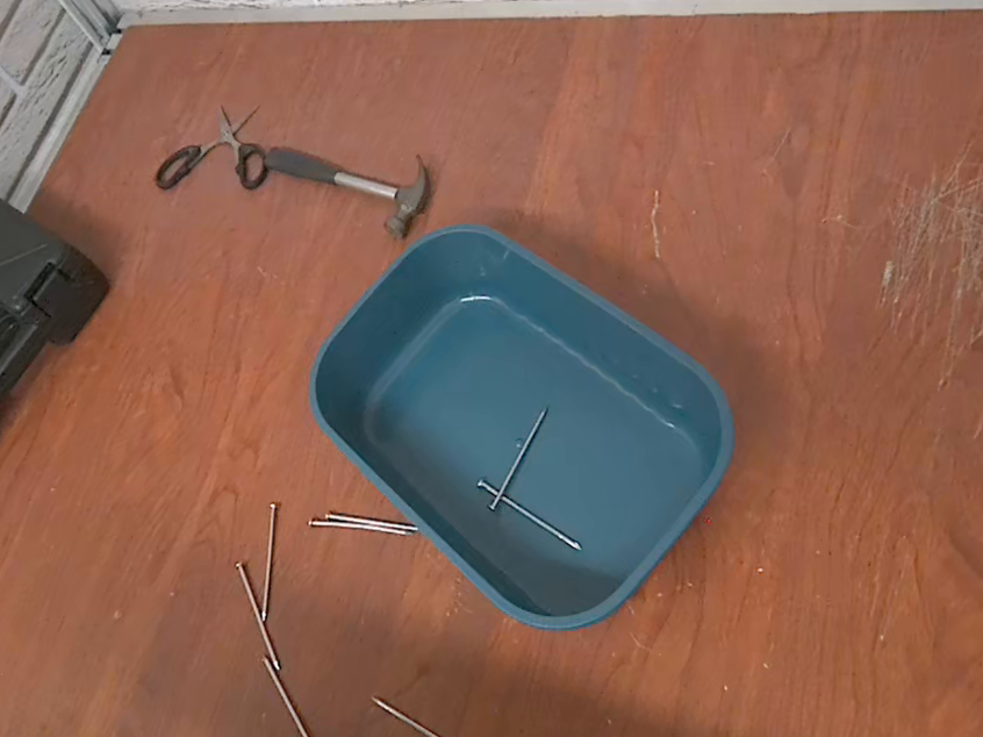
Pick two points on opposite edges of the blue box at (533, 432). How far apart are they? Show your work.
True span ≈ 24.4 cm
Opposite edges: (364, 295), (671, 544)
Apparent span = sqrt((671 - 364)^2 + (544 - 295)^2) = 395 px
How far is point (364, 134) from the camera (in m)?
0.669
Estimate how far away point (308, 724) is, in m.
0.484
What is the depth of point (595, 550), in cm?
46.6
